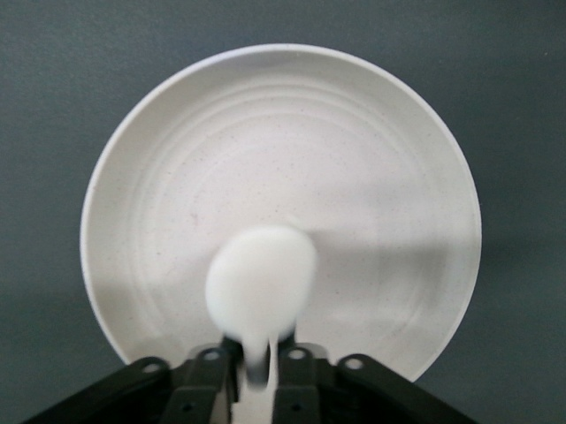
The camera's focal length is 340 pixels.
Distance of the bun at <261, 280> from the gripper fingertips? 3.5 cm
